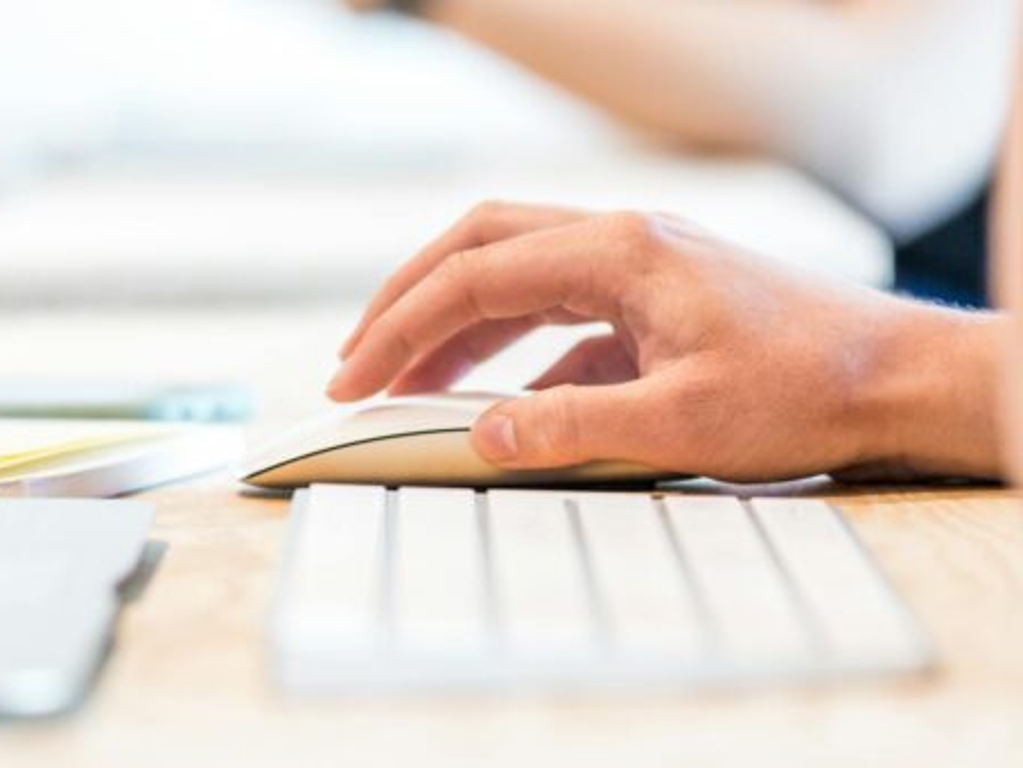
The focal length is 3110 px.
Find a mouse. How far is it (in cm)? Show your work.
Position in the image: (412, 452)
Endpoints: (254, 452), (678, 475)
Apparent size = sqrt((678 - 254)**2 + (475 - 452)**2) = 425 px
Physical size ~ 9.8 cm
Depth = focal length * physical size / apparent size = 3110 * 9.8 / 425 = 71.7 cm
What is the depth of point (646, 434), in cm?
69.9
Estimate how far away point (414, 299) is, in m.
0.756
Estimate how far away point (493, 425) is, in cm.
70.5
